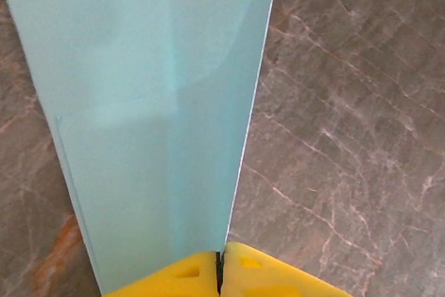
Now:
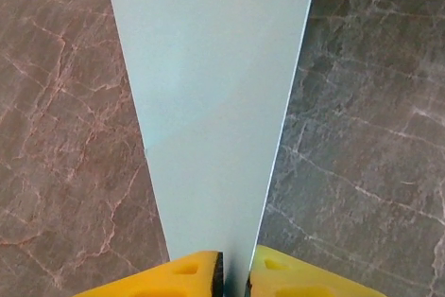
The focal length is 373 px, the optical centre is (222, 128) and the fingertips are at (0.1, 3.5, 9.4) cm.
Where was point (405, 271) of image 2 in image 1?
[301, 265]
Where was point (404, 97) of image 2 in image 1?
[318, 118]
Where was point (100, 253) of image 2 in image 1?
out of view
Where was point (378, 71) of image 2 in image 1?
[302, 90]
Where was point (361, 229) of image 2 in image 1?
[273, 227]
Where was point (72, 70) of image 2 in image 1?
out of view
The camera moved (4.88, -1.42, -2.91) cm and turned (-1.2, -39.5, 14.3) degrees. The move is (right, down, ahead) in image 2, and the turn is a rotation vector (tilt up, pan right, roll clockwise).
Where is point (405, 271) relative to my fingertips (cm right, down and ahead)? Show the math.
Same point in image 1: (301, 265)
Lens distortion: small
Without the rotation = (301, 265) rotated by (1.2, 39.5, -14.3) degrees = (749, 254)
Parallax in x = 749 − 405 = 344 px
Pixels from centre = 749 − 222 = 527 px
Depth = (focal length × move right − pixels from centre × move ahead) ÷ parallax = (373 × 4.88 − 527 × (-2.91)) ÷ 344 = (1820.24 − (-1533.57)) ÷ 344 = 3353.81 ÷ 344 = 9.7 cm
Right of the camera = (x − centre x) × depth ÷ focal length = (405 − 222) × 9.7 ÷ 373 = 4.8 cm
Down from the camera = (y − centre y) × depth ÷ focal length = (271 − 128) × 9.7 ÷ 373 = 3.7 cm
Offset = (right, down, depth) − fingertips = (4.8, 3.7, 9.7) − (0.1, 3.5, 9.4) = (4.7, 0.2, 0.3) cm
Would closing now pinch that exact spot? maybe
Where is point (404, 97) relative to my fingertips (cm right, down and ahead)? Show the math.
Same point in image 1: (318, 118)
Lens distortion: small
Without the rotation = (318, 118) rotated by (1.2, 39.5, -14.3) degrees = (717, 16)
Parallax in x = 717 − 404 = 313 px
Pixels from centre = 717 − 222 = 495 px
Depth = (focal length × move right − pixels from centre × move ahead) ÷ parallax = (373 × 4.88 − 495 × (-2.91)) ÷ 313 = (1820.24 − (-1440.45)) ÷ 313 = 3260.69 ÷ 313 = 10.4 cm
Right of the camera = (x − centre x) × depth ÷ focal length = (404 − 222) × 10.4 ÷ 373 = 5.1 cm
Down from the camera = (y − centre y) × depth ÷ focal length = (97 − 128) × 10.4 ÷ 373 = -0.9 cm
Offset = (right, down, depth) − fingertips = (5.1, -0.9, 10.4) − (0.1, 3.5, 9.4) = (5.0, -4.4, 1.0) cm
Would closing now pinch that exact spot? no
